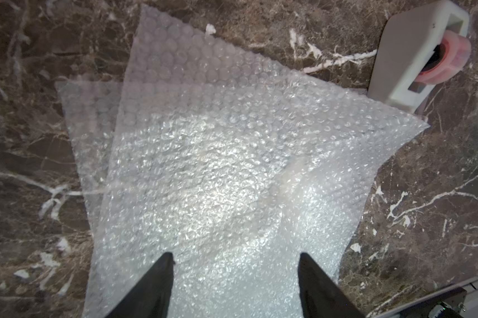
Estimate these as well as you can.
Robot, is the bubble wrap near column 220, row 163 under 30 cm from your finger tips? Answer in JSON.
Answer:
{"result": true}
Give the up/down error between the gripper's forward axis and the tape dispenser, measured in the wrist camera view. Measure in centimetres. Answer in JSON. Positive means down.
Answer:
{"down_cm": -8.7}
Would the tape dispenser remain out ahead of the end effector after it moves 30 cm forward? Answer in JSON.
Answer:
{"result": false}
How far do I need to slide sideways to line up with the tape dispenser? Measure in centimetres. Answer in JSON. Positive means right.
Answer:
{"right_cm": 18.3}
